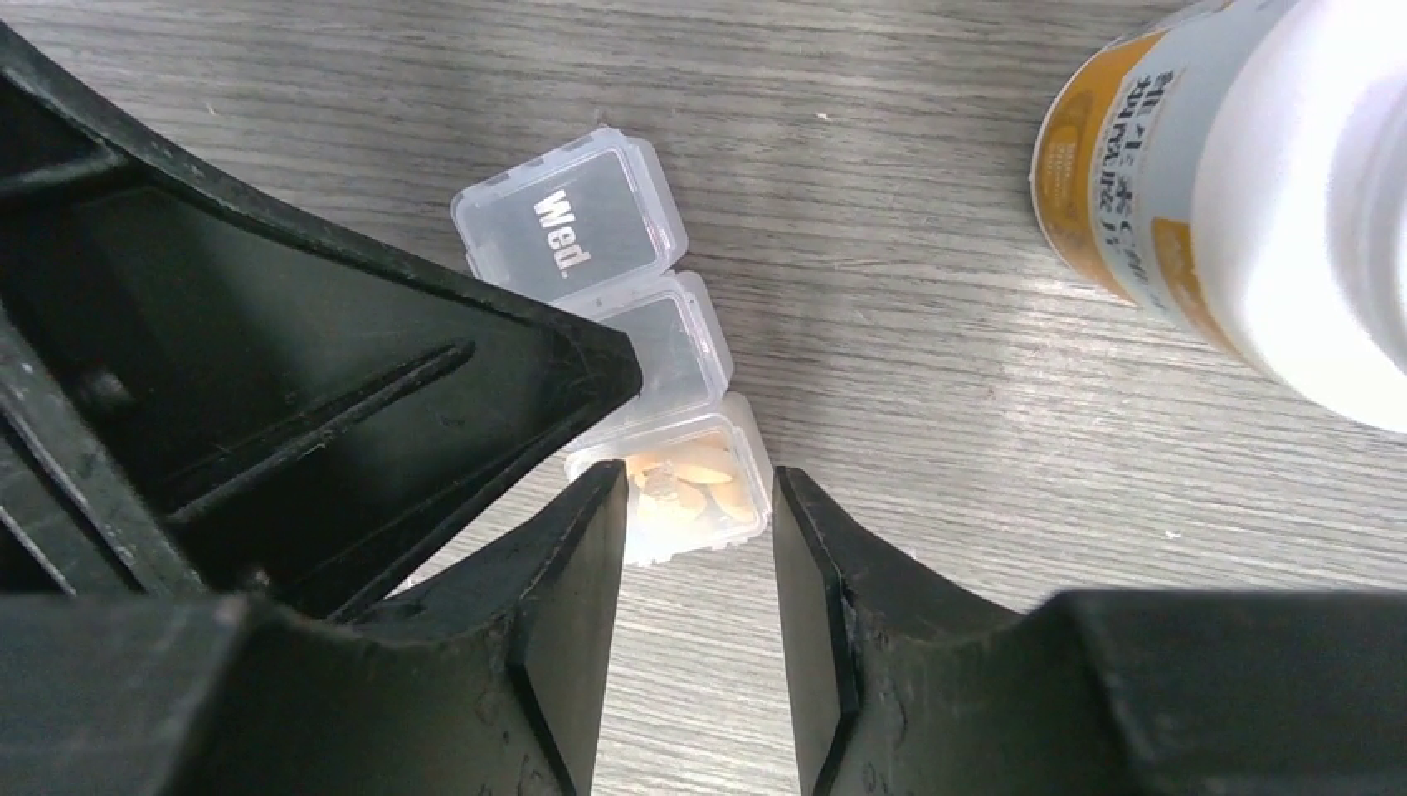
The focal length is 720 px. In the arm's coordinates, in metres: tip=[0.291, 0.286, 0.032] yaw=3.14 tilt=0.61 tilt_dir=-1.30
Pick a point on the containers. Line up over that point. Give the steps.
Containers: pixel (664, 340)
Going straight down, the gripper lands at: (696, 474)
Offset right in the image: about -0.006 m
Offset up in the image: about 0.030 m
Image right, in the arm's axes = (cos(yaw), sin(yaw)) = (cos(3.14), sin(3.14)) = (-1.000, 0.002)
Image up, in the arm's axes = (-sin(yaw), cos(yaw)) = (-0.002, -1.000)
Move = offset right * image right + offset up * image up = -0.006 * (-1.000, 0.002) + 0.030 * (-0.002, -1.000) = (0.006, -0.030) m
Goal = tip + move = (0.291, 0.286) + (0.006, -0.030) = (0.297, 0.256) m
Length of the move = sqrt(0.006^2 + (-0.030)^2) = 0.031 m
Lined up before moving (within 0.02 m)? 0.031 >= 0.02, so no
